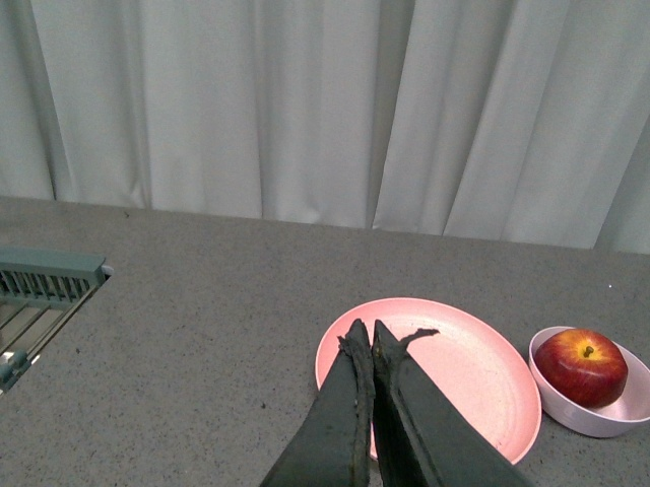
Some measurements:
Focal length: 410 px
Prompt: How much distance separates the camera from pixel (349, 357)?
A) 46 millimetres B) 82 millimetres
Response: B) 82 millimetres

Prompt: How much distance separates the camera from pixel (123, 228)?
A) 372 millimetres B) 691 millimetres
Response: B) 691 millimetres

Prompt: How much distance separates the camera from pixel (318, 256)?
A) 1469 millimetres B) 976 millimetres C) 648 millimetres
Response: C) 648 millimetres

